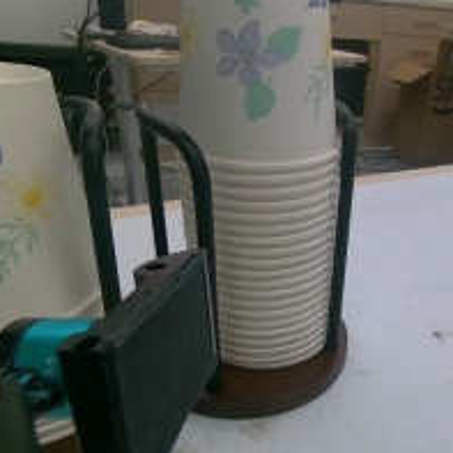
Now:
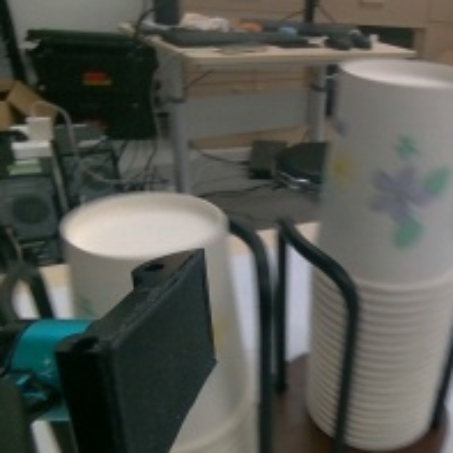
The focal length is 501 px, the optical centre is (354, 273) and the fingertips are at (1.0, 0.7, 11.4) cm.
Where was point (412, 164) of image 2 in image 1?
[255, 18]
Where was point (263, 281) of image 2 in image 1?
[88, 145]
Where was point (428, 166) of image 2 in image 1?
[273, 22]
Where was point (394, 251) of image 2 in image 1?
[246, 121]
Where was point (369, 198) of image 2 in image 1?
[216, 64]
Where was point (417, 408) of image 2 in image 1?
[302, 319]
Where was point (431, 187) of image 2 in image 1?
[276, 44]
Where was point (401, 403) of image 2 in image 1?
[280, 311]
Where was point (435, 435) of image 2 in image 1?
[330, 356]
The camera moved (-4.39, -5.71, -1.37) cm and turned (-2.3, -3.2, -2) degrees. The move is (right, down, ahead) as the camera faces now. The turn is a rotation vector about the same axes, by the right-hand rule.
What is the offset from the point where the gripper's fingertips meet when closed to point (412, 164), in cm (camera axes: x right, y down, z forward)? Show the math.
Same point in image 1: (255, 18)
Lens distortion: small
Without the rotation = (255, 18) rotated by (2.3, 3.2, 2) degrees = (291, -8)
Disparity in y = -8 - 164 = -172 px
Pixels from centre = -8 - 273 = -281 px
Depth = (focal length * move down - pixels from centre * move ahead) / disparity = (501 * (-5.71) - (-281) * (-1.37)) / (-172) = (-2860.71 - 384.97) / (-172) = -3245.68 / (-172) = 18.9 cm
Right of the camera = (x - centre x) * depth / focal length = (412 - 354) * 18.9 / 501 = 2.2 cm
Down from the camera = (y - centre y) * depth / focal length = (164 - 273) * 18.9 / 501 = -4.1 cm
Offset = (right, down, depth) - fingertips = (2.2, -4.1, 18.9) - (1.0, 0.7, 11.4) = (1.2, -4.8, 7.5) cm
If I closed now, would that point be between the fingertips? no
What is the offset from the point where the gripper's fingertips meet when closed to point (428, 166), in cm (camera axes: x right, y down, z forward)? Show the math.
Same point in image 1: (273, 22)
Lens distortion: small
Without the rotation = (273, 22) rotated by (2.3, 3.2, 2) degrees = (309, -4)
Disparity in y = -4 - 166 = -170 px
Pixels from centre = -4 - 273 = -277 px
Depth = (focal length * move down - pixels from centre * move ahead) / disparity = (501 * (-5.71) - (-277) * (-1.37)) / (-170) = (-2860.71 - 379.49) / (-170) = -3240.2 / (-170) = 19.1 cm
Right of the camera = (x - centre x) * depth / focal length = (428 - 354) * 19.1 / 501 = 2.8 cm
Down from the camera = (y - centre y) * depth / focal length = (166 - 273) * 19.1 / 501 = -4.1 cm
Offset = (right, down, depth) - fingertips = (2.8, -4.1, 19.1) - (1.0, 0.7, 11.4) = (1.8, -4.8, 7.7) cm
If I closed now, would that point be between the fingertips? no
